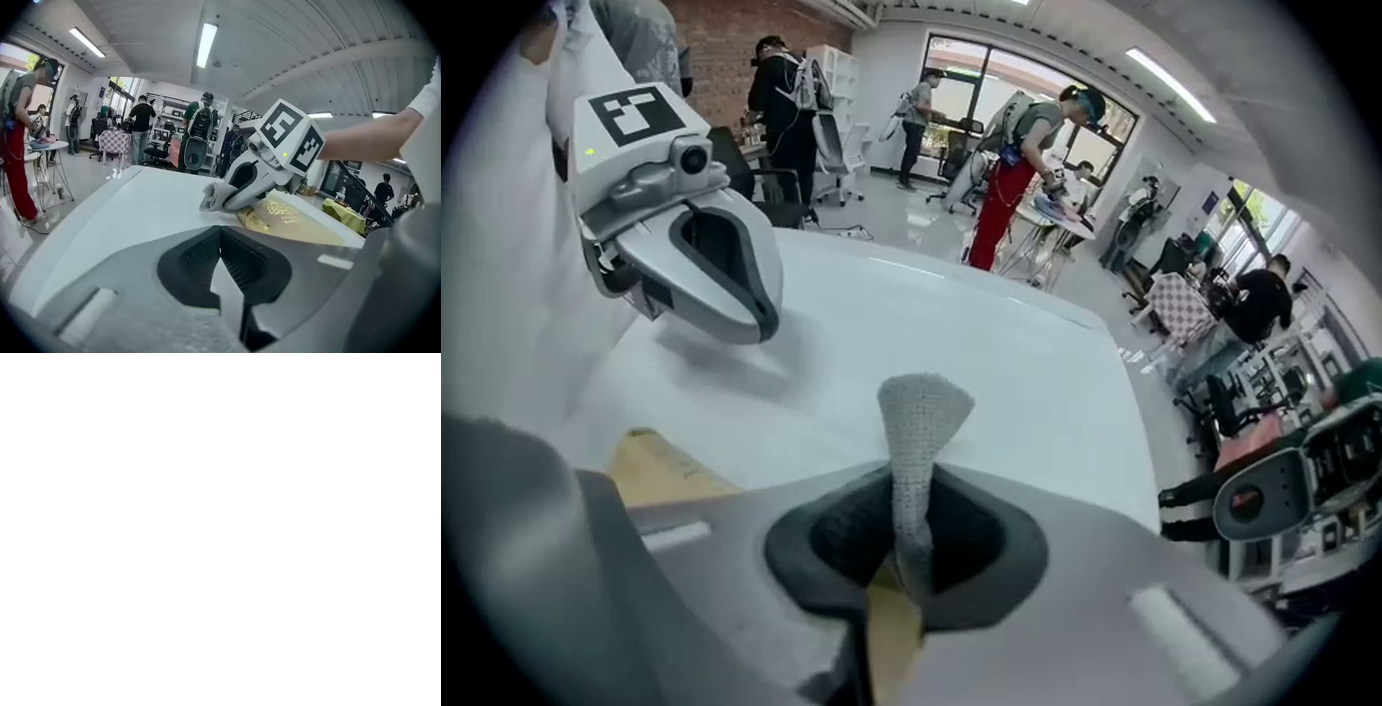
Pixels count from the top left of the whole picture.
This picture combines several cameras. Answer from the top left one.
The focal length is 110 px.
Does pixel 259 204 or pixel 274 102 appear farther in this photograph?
pixel 274 102

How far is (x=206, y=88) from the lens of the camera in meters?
3.198

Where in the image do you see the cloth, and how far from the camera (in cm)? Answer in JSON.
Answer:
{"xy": [213, 194], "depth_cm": 18.5}

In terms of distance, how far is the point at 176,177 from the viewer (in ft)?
1.263

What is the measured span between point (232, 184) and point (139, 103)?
287.7 centimetres

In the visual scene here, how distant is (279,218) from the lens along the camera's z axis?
198mm

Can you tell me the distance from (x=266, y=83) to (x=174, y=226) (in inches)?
141.84

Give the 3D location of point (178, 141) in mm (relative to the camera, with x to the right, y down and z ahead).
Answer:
(-1061, -891, 2621)

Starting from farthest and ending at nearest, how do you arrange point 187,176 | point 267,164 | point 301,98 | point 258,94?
point 258,94 > point 301,98 > point 187,176 > point 267,164

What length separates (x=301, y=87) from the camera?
1.855m

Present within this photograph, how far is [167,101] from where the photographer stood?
2694 mm

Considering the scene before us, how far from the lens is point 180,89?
5603 mm

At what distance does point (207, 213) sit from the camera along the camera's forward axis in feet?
0.797

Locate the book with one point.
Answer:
(293, 217)

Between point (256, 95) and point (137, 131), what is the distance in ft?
11.628

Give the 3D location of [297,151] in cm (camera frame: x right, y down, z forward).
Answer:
(9.4, -3.0, 11.8)

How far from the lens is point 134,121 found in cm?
195.3

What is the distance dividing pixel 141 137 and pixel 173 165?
1.171m

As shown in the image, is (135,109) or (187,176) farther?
(135,109)
